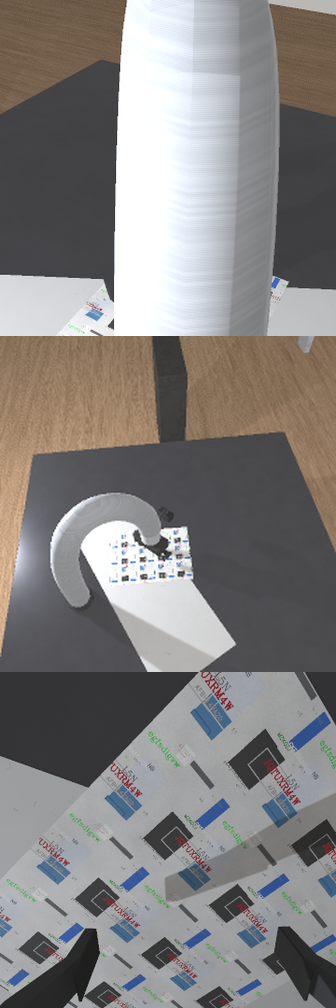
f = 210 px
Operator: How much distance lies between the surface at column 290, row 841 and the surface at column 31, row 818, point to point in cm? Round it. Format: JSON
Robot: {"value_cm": 16}
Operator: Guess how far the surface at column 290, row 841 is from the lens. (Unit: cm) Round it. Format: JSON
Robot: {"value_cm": 13}
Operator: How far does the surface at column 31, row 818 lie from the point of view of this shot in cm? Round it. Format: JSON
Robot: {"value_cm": 13}
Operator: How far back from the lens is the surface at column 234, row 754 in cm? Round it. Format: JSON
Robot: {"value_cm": 12}
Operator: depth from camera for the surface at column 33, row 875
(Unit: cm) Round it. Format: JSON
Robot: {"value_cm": 14}
